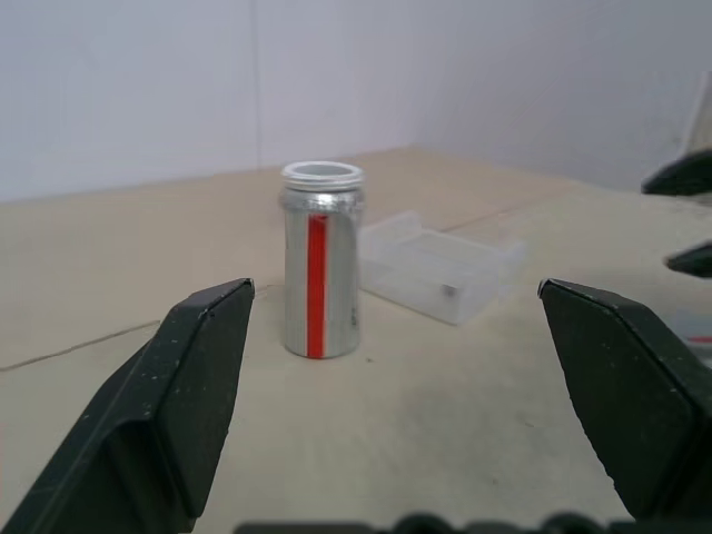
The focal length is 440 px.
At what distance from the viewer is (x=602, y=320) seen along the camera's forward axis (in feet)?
0.258

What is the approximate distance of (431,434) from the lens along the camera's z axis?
20.3 cm

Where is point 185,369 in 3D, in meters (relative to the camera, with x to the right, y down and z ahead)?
(-0.026, 0.015, 0.065)

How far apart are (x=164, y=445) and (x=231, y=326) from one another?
3.0 centimetres

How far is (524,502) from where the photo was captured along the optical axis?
0.171 meters

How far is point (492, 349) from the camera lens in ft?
0.900

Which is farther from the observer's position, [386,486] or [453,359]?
[453,359]

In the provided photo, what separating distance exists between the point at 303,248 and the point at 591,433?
0.178 m

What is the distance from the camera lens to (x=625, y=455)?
71 mm

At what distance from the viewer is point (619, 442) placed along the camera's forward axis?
0.239 feet

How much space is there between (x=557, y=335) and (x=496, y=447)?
0.120 m

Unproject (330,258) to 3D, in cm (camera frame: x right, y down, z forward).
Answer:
(-1.4, -0.6, 23.9)

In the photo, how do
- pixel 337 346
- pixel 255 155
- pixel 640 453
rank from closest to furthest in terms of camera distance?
pixel 640 453 < pixel 337 346 < pixel 255 155

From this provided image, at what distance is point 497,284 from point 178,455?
0.315 m

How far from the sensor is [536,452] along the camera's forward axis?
195 mm

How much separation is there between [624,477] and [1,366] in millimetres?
291

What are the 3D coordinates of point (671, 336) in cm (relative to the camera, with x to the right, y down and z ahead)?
(5.1, 1.1, 7.1)

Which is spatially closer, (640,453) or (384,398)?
(640,453)

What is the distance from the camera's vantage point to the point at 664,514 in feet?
0.214

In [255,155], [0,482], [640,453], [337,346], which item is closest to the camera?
[640,453]

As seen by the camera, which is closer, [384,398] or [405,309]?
[384,398]

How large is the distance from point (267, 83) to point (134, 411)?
2.314 ft

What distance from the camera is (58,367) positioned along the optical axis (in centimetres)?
24.0
